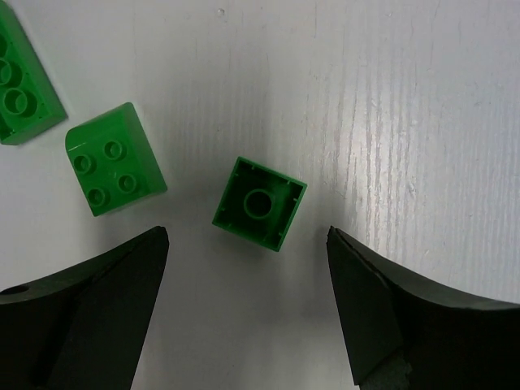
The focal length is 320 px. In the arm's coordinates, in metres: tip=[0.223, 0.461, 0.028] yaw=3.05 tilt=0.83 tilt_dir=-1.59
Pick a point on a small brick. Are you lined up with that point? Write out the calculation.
Small brick: pixel (260, 204)
Going straight down, the gripper lands at: (246, 235)
Offset right in the image ≈ 0.007 m
Offset up in the image ≈ 0.016 m
Image right, in the arm's axes = (cos(yaw), sin(yaw)) = (cos(3.05), sin(3.05)) = (-0.996, 0.091)
Image up, in the arm's axes = (-sin(yaw), cos(yaw)) = (-0.091, -0.996)
Move = offset right × image right + offset up × image up = 0.007 × (-0.996, 0.091) + 0.016 × (-0.091, -0.996) = (-0.008, -0.015) m
New position = tip + move = (0.223, 0.461) + (-0.008, -0.015) = (0.215, 0.446) m
Distance to move = √((-0.008)² + (-0.015)²) = 0.017 m
Lined up (within 0.02 m)? 0.017 < 0.02, so yes
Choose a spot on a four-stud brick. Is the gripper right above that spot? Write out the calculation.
Four-stud brick: pixel (116, 159)
Going straight down, the gripper lands at: (246, 235)
Offset right in the image ≈ -0.057 m
Offset up in the image ≈ 0.035 m
Image right, in the arm's axes = (cos(yaw), sin(yaw)) = (cos(3.05), sin(3.05)) = (-0.996, 0.091)
Image up, in the arm's axes = (-sin(yaw), cos(yaw)) = (-0.091, -0.996)
Move = offset right × image right + offset up × image up = -0.057 × (-0.996, 0.091) + 0.035 × (-0.091, -0.996) = (0.054, -0.040) m
New position = tip + move = (0.223, 0.461) + (0.054, -0.040) = (0.277, 0.421) m
Distance to move = √(0.054² + (-0.040)²) = 0.067 m
Lined up (within 0.02 m)? 0.067 ≥ 0.02, so no
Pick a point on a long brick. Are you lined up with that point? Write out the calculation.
Long brick: pixel (20, 85)
Going straight down, the gripper lands at: (246, 235)
Offset right in the image ≈ -0.114 m
Offset up in the image ≈ 0.072 m
Image right, in the arm's axes = (cos(yaw), sin(yaw)) = (cos(3.05), sin(3.05)) = (-0.996, 0.091)
Image up, in the arm's axes = (-sin(yaw), cos(yaw)) = (-0.091, -0.996)
Move = offset right × image right + offset up × image up = -0.114 × (-0.996, 0.091) + 0.072 × (-0.091, -0.996) = (0.107, -0.082) m
New position = tip + move = (0.223, 0.461) + (0.107, -0.082) = (0.330, 0.379) m
Distance to move = √(0.107² + (-0.082)²) = 0.135 m
Lined up (within 0.02 m)? 0.135 ≥ 0.02, so no
